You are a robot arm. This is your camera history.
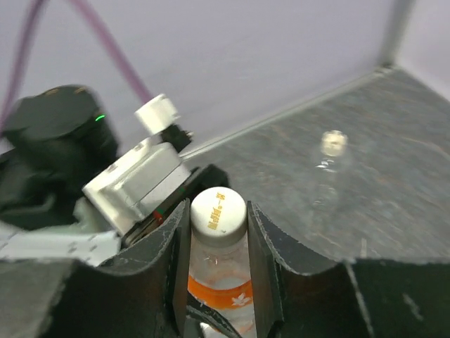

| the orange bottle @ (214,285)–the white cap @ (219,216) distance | 47 millimeters |
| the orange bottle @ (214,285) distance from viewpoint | 152 millimeters |
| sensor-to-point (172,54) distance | 560 millimeters |
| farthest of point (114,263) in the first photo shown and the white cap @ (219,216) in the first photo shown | The white cap @ (219,216) in the first photo shown |
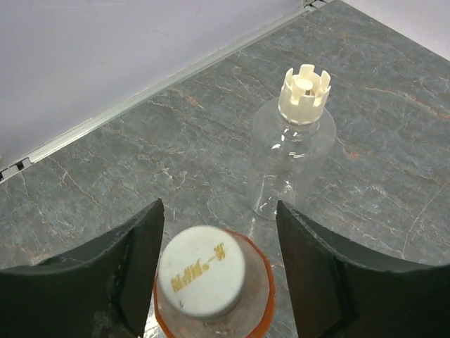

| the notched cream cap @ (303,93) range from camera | 180 millimeters |
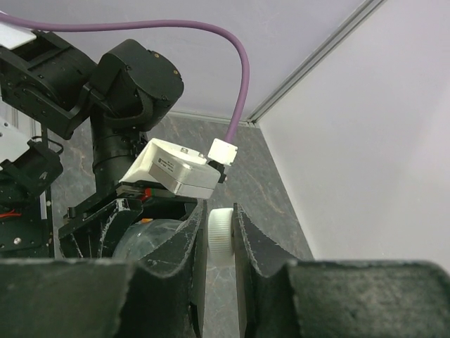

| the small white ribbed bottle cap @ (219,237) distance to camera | 139 millimeters |
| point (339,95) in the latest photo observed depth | 841 millimeters |
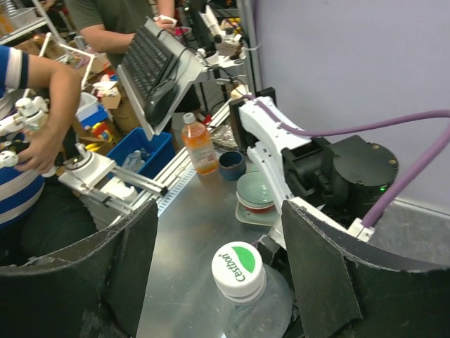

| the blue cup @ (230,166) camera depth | 862 millimeters |
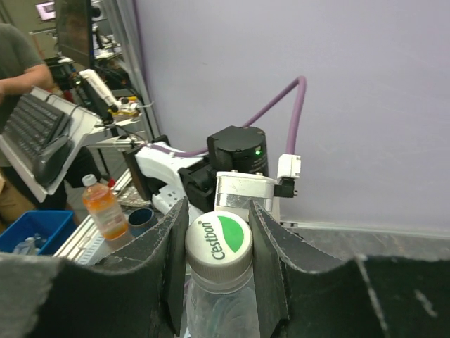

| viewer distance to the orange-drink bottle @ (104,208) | 747 millimeters |
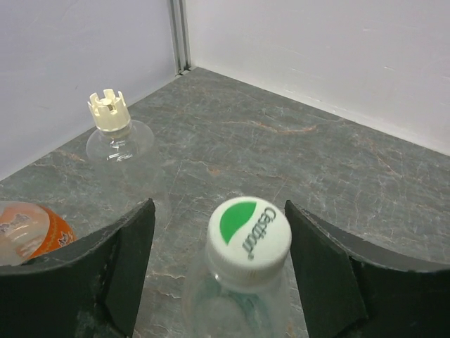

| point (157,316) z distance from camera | 290 millimeters |
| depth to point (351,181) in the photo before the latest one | 721 millimeters |
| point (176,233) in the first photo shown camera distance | 100 millimeters |
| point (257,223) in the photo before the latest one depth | 114 millimeters |
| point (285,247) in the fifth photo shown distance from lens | 86 millimeters |
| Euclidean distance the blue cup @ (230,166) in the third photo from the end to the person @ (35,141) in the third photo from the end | 539 millimeters |
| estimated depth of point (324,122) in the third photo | 879 millimeters |
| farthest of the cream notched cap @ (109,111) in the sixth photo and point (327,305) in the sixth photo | The cream notched cap @ (109,111) in the sixth photo |
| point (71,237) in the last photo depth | 184 millimeters |
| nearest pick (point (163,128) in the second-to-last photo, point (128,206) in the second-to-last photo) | Point (163,128) in the second-to-last photo |
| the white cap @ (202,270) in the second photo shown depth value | 99 millimeters |
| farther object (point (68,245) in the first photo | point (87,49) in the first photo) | Point (87,49) in the first photo |
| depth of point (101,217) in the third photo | 221 millimeters |
